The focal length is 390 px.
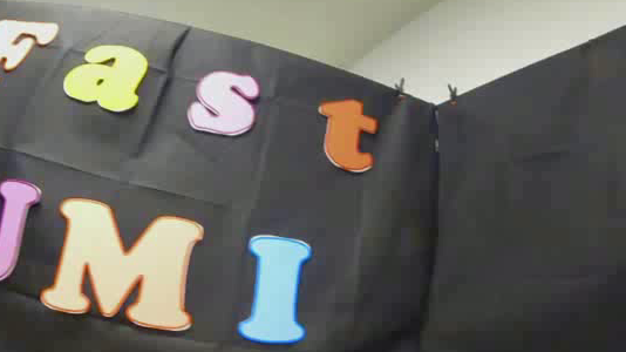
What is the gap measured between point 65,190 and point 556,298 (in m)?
1.164

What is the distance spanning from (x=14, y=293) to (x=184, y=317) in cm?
42.1

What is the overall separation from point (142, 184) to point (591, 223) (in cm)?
104.8

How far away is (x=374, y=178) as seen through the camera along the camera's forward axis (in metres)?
1.112

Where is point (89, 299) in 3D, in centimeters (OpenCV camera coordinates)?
(-49.3, 29.4, 70.9)

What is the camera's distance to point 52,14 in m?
0.994

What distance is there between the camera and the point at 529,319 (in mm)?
709

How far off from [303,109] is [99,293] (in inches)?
31.61

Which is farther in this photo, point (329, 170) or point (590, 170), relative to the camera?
point (329, 170)

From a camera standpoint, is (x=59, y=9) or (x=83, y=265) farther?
(x=59, y=9)

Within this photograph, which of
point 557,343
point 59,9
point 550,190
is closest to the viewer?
point 557,343

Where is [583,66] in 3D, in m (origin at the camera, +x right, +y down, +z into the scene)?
(0.735, -0.374, 0.830)

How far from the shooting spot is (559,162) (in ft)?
2.688

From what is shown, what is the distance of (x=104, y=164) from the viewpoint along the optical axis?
870mm

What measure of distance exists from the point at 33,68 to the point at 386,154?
1119 millimetres

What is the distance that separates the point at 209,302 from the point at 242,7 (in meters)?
2.103

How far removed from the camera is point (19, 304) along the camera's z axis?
2.100 feet

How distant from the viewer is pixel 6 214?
71.2 centimetres

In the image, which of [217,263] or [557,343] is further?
[217,263]

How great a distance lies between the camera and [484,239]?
930mm

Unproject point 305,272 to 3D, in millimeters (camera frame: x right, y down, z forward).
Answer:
(-16, 263, 912)

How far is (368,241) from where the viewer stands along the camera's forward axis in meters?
1.000

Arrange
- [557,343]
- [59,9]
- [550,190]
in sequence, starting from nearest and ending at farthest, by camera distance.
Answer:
[557,343], [550,190], [59,9]
